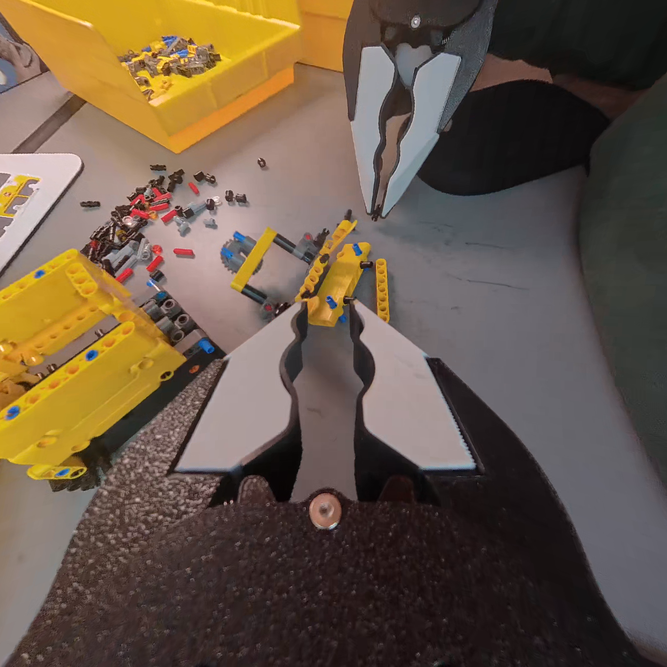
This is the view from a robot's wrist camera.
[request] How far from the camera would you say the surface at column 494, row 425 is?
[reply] The camera is 7.3 cm from the surface at column 494, row 425.
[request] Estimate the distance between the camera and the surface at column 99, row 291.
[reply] I'd estimate 12.2 cm.
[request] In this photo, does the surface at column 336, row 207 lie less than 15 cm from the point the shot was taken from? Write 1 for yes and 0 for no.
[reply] 0
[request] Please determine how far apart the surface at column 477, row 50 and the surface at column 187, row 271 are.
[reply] roughly 24.7 cm
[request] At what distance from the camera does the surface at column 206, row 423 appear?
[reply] It's 7.3 cm away.
